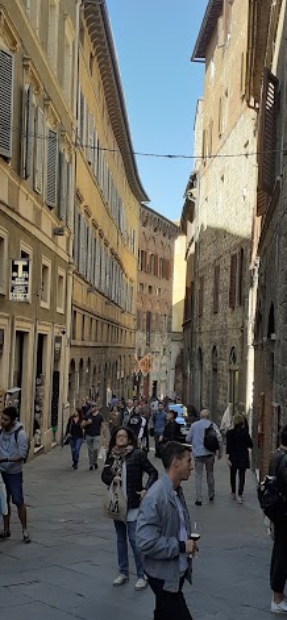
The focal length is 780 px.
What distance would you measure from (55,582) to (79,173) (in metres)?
20.3

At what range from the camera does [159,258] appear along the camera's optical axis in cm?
6925

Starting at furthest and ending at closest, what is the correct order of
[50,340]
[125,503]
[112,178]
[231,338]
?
[112,178] > [231,338] > [50,340] > [125,503]

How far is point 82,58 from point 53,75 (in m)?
6.54

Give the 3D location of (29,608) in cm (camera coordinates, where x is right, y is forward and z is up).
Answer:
(-97, 657, -255)

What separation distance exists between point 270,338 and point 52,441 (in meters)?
9.91

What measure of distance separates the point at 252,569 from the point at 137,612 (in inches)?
86.7

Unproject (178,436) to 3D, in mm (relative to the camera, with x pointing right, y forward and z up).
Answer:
(756, 16778, -2738)

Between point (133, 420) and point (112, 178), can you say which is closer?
point (133, 420)

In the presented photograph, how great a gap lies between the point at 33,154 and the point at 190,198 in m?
26.6

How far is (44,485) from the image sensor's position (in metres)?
14.8

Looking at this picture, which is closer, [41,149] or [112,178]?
[41,149]

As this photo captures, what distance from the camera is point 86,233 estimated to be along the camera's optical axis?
94.5 feet

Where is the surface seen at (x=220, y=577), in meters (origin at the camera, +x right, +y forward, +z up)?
(0.79, 7.93, -2.75)

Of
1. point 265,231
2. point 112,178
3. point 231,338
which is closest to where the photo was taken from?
point 265,231

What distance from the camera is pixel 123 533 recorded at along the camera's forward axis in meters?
7.49

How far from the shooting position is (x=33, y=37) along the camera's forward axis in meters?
18.0

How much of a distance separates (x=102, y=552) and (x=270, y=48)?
40.2ft

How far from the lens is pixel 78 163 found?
25.8 m

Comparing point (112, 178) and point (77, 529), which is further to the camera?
point (112, 178)

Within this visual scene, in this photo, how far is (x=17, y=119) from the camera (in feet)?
54.3

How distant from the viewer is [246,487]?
1580cm

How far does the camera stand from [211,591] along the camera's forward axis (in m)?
7.34
